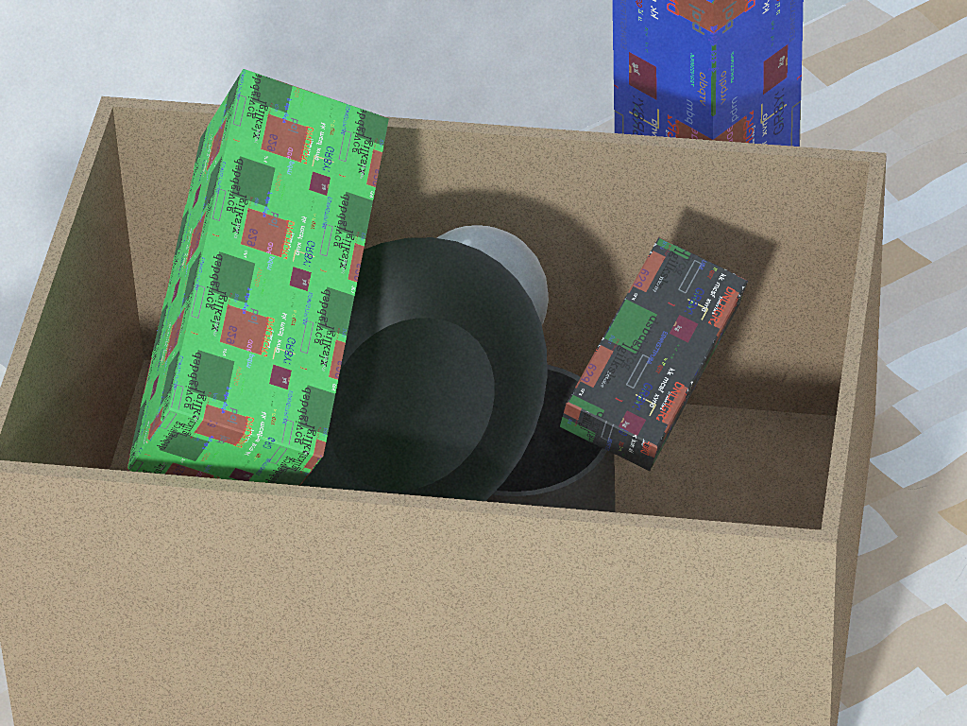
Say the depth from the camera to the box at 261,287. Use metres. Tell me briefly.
Looks like 1.82 meters.
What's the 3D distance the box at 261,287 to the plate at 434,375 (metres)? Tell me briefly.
Roughly 0.11 meters.
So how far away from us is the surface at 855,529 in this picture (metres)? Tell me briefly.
Roughly 1.93 meters.
